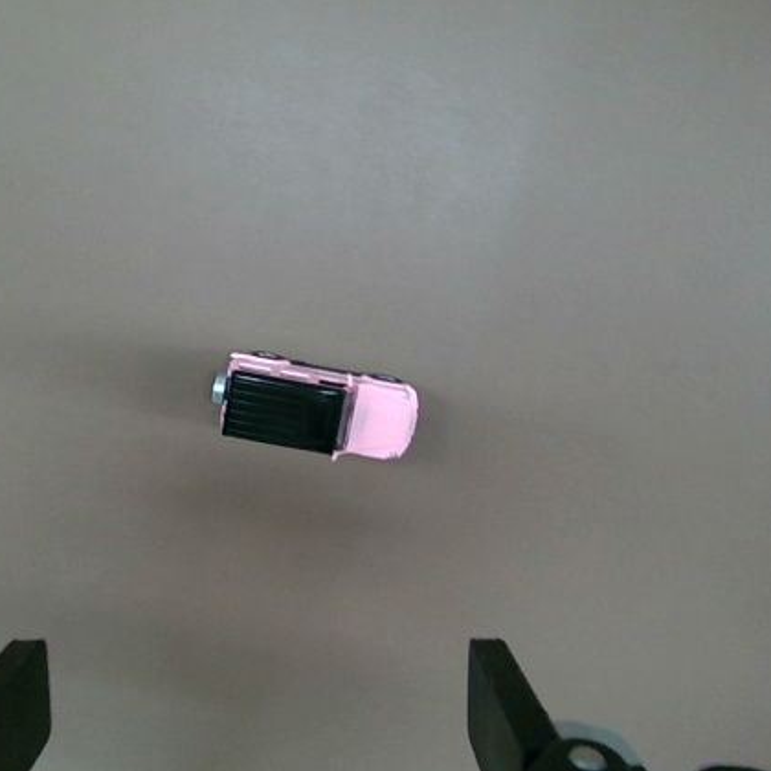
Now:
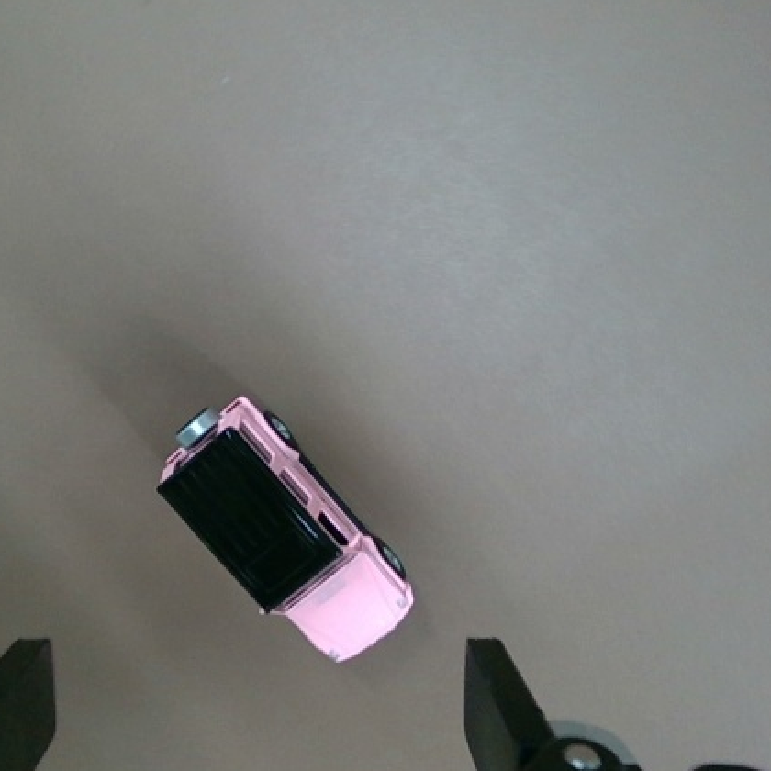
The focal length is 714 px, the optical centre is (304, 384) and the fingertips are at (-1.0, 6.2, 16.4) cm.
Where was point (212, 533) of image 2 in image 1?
[267, 433]
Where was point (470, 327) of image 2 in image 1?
[326, 215]
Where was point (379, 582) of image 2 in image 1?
[384, 394]
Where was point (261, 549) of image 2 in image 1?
[301, 422]
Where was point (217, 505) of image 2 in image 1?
[259, 417]
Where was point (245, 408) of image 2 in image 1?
[236, 358]
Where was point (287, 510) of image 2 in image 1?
[298, 391]
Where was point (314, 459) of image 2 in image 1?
[302, 358]
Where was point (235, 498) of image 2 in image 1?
[265, 405]
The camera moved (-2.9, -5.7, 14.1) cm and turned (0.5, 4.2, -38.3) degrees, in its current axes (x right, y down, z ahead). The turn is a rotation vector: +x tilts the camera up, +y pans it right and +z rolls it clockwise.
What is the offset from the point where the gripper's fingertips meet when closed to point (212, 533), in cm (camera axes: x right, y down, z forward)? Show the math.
Match in image 1: (267, 433)
Lens distortion: small
With the camera's turn undone = (267, 433) rotated by (-0.5, -4.2, 38.3) degrees = (193, 388)
Parallax in y = 388 − 533 = -145 px
Pixels from centre = 388 − 384 = 4 px
Depth = (focal length × move down − pixels from centre × move ahead) / parallax = (714 × (-5.7) − 4 × 14.1) / (-145) = (-4069.8 − 56.4) / (-145) = -4126.2 / (-145) = 28.5 cm
Right of the camera = (x − centre x) × depth / focal length = (212 − 304) × 28.5 / 714 = -3.7 cm
Down from the camera = (y − centre y) × depth / focal length = (533 − 384) × 28.5 / 714 = 5.9 cm
Offset = (right, down, depth) − fingertips = (-3.7, 5.9, 28.5) − (-1.0, 6.2, 16.4) = (-2.7, -0.3, 12.1) cm
Between the fingers? no
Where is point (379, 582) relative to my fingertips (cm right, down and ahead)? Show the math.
Match in image 1: (384, 394)
Lens distortion: small
With the camera's turn undone = (384, 394) rotated by (-0.5, -4.2, 38.3) degrees = (310, 430)
Parallax in y = 430 − 582 = -152 px
Pixels from centre = 430 − 384 = 46 px
Depth = (focal length × move down − pixels from centre × move ahead) / parallax = (714 × (-5.7) − 46 × 14.1) / (-152) = (-4069.8 − 648.6) / (-152) = -4718.4 / (-152) = 31.0 cm
Right of the camera = (x − centre x) × depth / focal length = (379 − 304) × 31.0 / 714 = 3.3 cm
Down from the camera = (y − centre y) × depth / focal length = (582 − 384) × 31.0 / 714 = 8.6 cm
Offset = (right, down, depth) − fingertips = (3.3, 8.6, 31.0) − (-1.0, 6.2, 16.4) = (4.3, 2.4, 14.6) cm
Between the fingers? no
